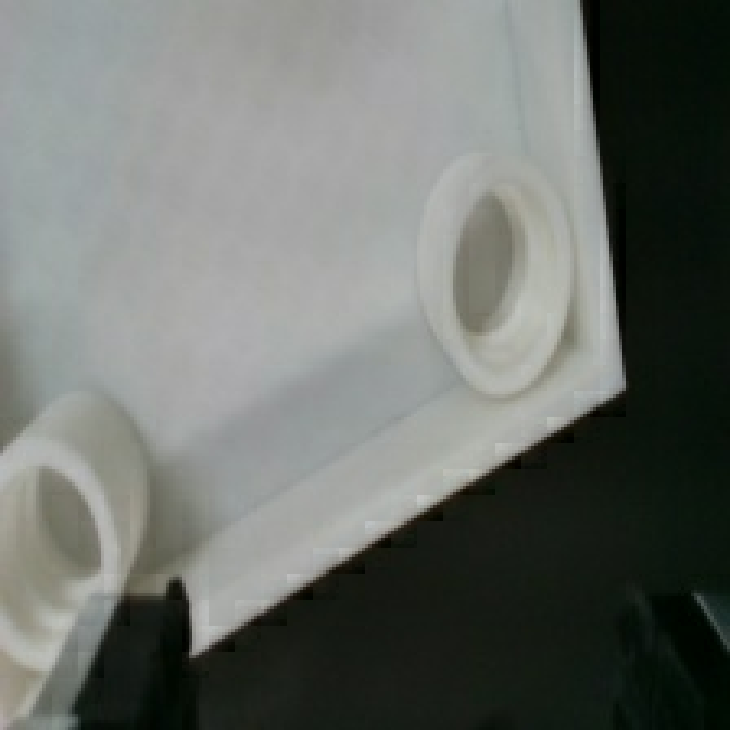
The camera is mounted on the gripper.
**Question:** Distance from camera: which is greater, the spot at pixel (659,242) or the spot at pixel (356,86)?
**Answer:** The spot at pixel (659,242) lies farther out.

**Question:** How far is the spot at pixel (353,490) from me, looking through this camera?
**Answer:** I'd say 5 in.

**Question:** Between the spot at pixel (519,369) and the spot at pixel (317,679), which is nearer the lens?
**Answer:** The nearer one is the spot at pixel (519,369).

**Question:** Checking: how far is the spot at pixel (356,86) from the spot at pixel (659,242)?
**Answer:** About 4 in apart.

**Question:** Tell me the distance from the viewpoint to the spot at pixel (702,428).
**Answer:** Maybe 7 in.

**Question:** Is distance camera to the spot at pixel (643,60) smaller than 8.7 in? Return a boolean.
**Answer:** true

**Question:** Tell me the distance between the spot at pixel (353,490) and the spot at pixel (702,428).
**Answer:** Straight line: 5 in.

